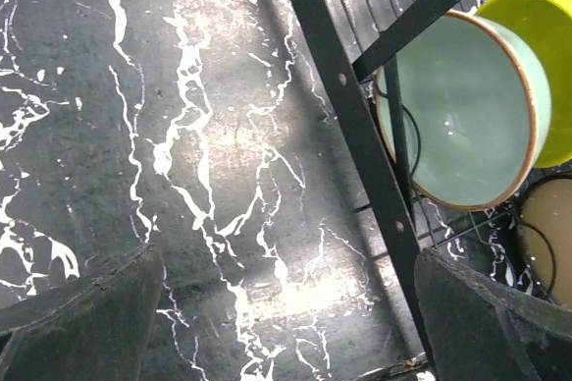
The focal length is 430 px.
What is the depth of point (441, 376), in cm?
12.3
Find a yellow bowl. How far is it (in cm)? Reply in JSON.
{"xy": [569, 27], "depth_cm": 22.3}
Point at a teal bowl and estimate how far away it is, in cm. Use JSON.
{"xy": [474, 80], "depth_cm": 24.4}
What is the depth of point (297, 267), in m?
0.300
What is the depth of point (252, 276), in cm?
29.4
